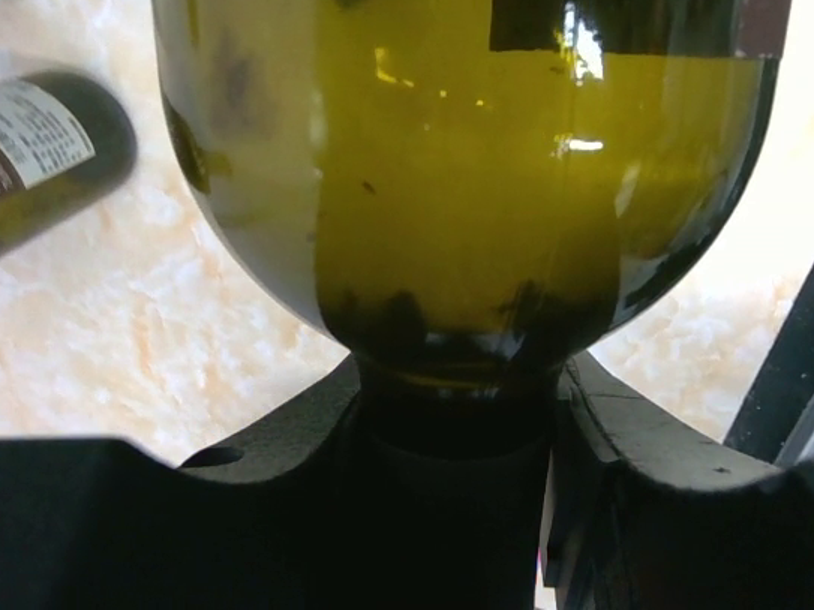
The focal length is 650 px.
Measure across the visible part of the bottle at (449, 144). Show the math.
True span ≈ 7.5 cm
Edge pixels: (174, 144), (760, 144)
Span in the image = 760 - 174 = 586 px
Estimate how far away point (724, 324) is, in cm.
33.8
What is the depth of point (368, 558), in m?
0.098
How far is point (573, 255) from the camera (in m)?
0.074
